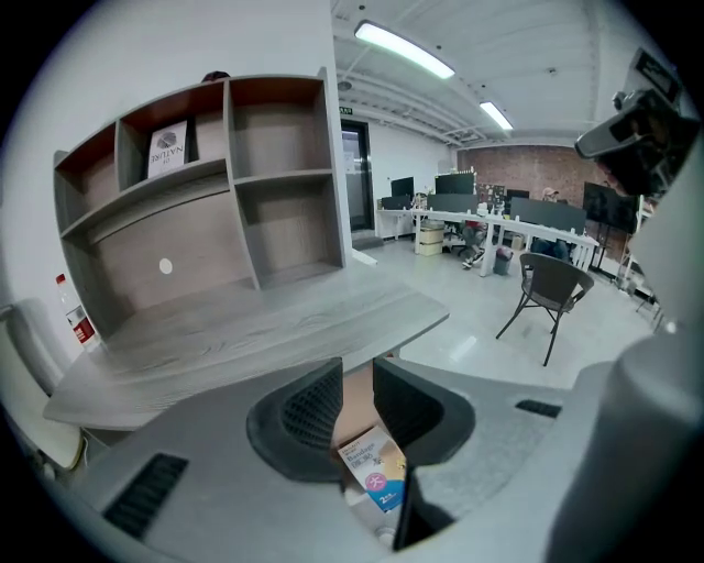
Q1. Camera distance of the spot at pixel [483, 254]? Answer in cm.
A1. Close to 208.5 centimetres.

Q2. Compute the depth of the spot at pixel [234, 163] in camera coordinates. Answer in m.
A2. Approximately 0.319 metres.

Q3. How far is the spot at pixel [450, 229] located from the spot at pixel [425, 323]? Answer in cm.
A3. 422.5 centimetres or so.

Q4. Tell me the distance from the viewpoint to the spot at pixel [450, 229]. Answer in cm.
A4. 361.6 centimetres or so.

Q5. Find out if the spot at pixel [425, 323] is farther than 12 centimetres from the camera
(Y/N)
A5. Y.

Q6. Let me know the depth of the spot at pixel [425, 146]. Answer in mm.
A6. Depth: 3411 millimetres.

